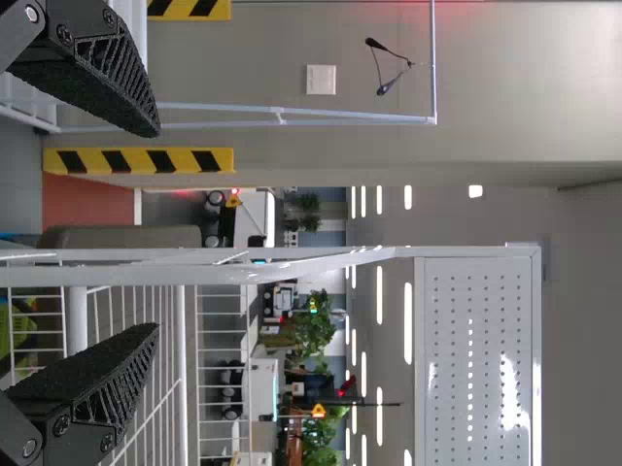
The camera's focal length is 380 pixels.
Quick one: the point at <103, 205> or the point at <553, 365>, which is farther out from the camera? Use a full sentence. Of the point at <553, 365> and the point at <103, 205>, the camera is farther from the point at <553, 365>.
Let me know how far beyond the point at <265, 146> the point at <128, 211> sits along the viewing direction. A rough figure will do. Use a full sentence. The point at <128, 211> is more remote from the camera than the point at <265, 146> by 0.8 m.
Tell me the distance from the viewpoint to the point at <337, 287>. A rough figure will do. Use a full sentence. The distance between the lens and the point at <337, 287> is 12.8 m.
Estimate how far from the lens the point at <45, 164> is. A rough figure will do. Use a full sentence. Measured from the camera, the point at <45, 164> is 1.6 m away.
